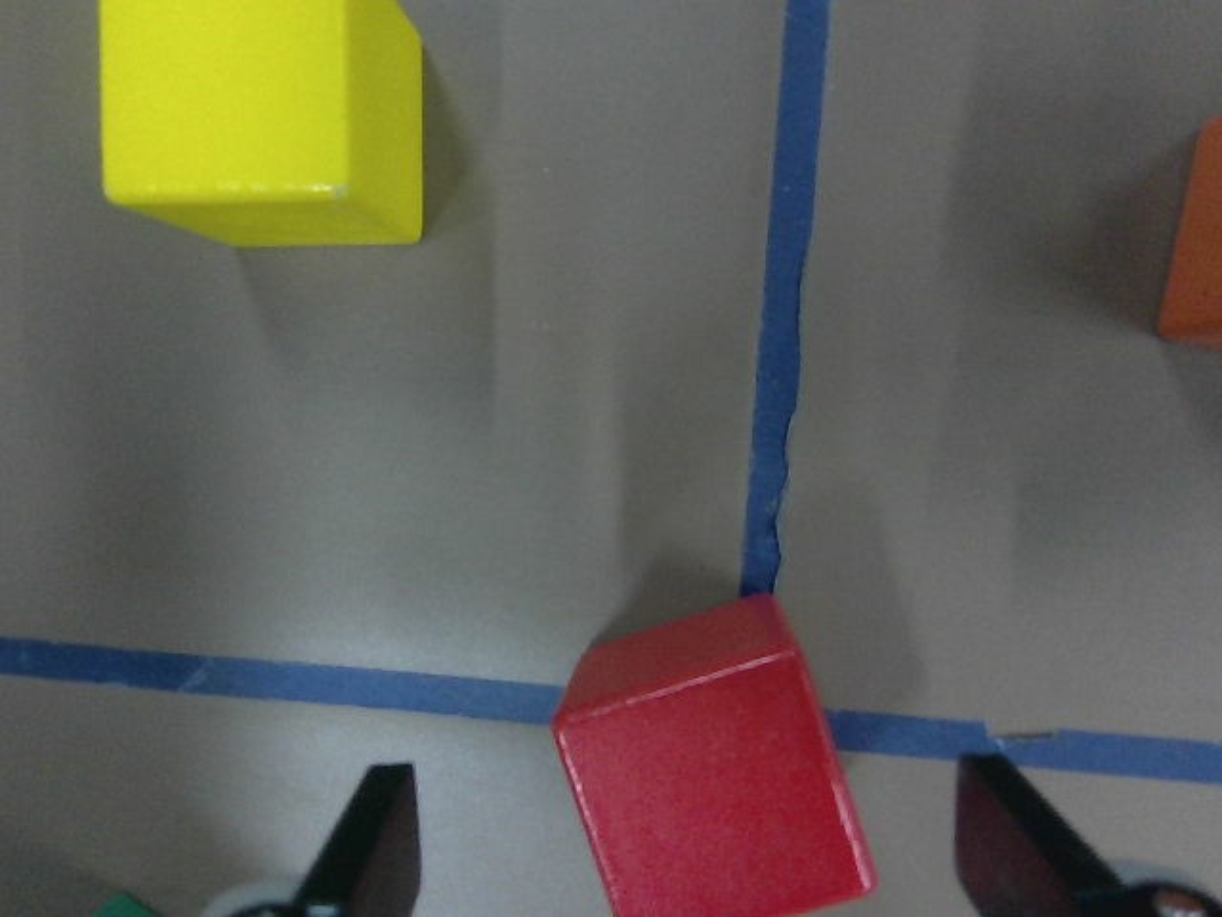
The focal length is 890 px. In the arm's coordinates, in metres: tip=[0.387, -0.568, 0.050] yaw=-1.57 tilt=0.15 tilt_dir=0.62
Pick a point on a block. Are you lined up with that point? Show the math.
Block: pixel (709, 767)
Spot straight below the gripper: (680, 768)
Offset right in the picture ≈ 0.006 m
Offset up in the picture ≈ 0.001 m
Picture right, in the arm's axes = (cos(yaw), sin(yaw)) = (cos(-1.57), sin(-1.57)) = (0.001, -1.000)
Picture up, in the arm's axes = (-sin(yaw), cos(yaw)) = (1.000, 0.001)
Move = offset right × picture right + offset up × picture up = 0.006 × (0.001, -1.000) + 0.001 × (1.000, 0.001) = (0.001, -0.006) m
New position = tip + move = (0.387, -0.568) + (0.001, -0.006) = (0.388, -0.574) m
Length of the move = √(0.001² + (-0.006)²) = 0.006 m
Lined up (within 0.02 m)? 0.006 < 0.02, so yes
